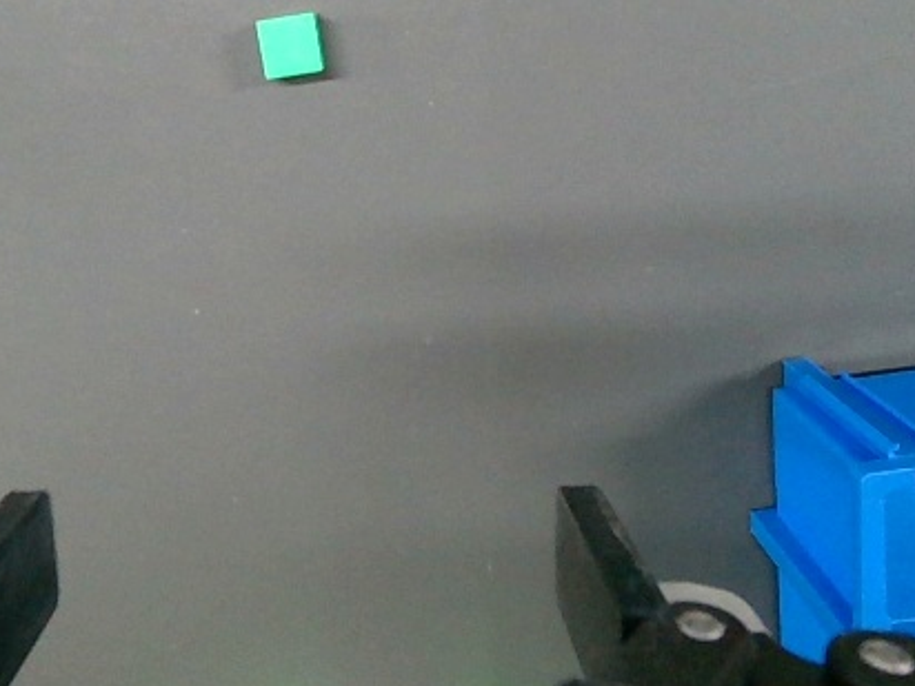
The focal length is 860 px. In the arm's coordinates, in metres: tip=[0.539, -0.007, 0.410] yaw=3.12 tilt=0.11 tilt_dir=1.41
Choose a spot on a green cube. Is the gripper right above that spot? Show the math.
Green cube: pixel (289, 43)
Going straight down, the gripper lands at: (356, 190)
Gap right in the picture ≈ -0.038 m
Gap up in the picture ≈ 0.096 m
Picture right, in the arm's axes = (cos(yaw), sin(yaw)) = (cos(3.12), sin(3.12)) = (-1.000, 0.022)
Picture up, in the arm's axes = (-sin(yaw), cos(yaw)) = (-0.022, -1.000)
Move = gap right × picture right + gap up × picture up = -0.038 × (-1.000, 0.022) + 0.096 × (-0.022, -1.000) = (0.036, -0.097) m
New position = tip + move = (0.539, -0.007) + (0.036, -0.097) = (0.575, -0.104) m
Distance to move = √(0.036² + (-0.097)²) = 0.103 m
Lined up (within 0.02 m)? 0.103 ≥ 0.02, so no
